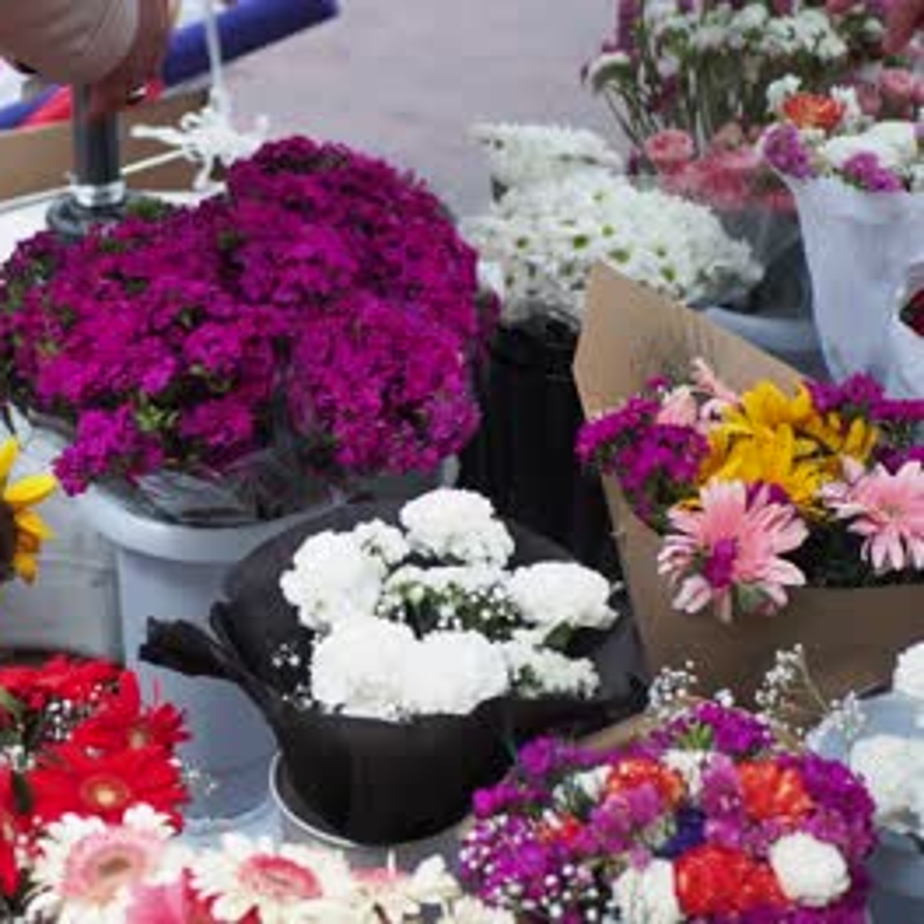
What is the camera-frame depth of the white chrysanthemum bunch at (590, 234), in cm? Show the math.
Opposite edges: (490, 283), (745, 243)
Real span parallel to the image plane ≈ 18.3 cm
Span in the image = sqrt((745 - 490)^2 + (283 - 243)^2) = 258 px
Focal length ≈ 4930 px
Distance = focal length * real span / span in the image = 4930 * 18.3 / 258 = 349.7 cm
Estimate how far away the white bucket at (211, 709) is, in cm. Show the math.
Opposite edges: (209, 527), (209, 829)
Real span parallel to the image plane ≈ 20.2 cm
Span in the image = 829 - 527 = 302 px
Distance = focal length * real span / span in the image = 4930 * 20.2 / 302 = 329.8 cm
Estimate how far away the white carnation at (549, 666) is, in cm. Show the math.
Opposite edges: (506, 662), (600, 684)
Real span parallel to the image plane ≈ 5.6 cm
Span in the image = sqrt((600 - 506)^2 + (684 - 662)^2) = 97 px
Distance = focal length * real span / span in the image = 4930 * 5.6 / 97 = 284.6 cm
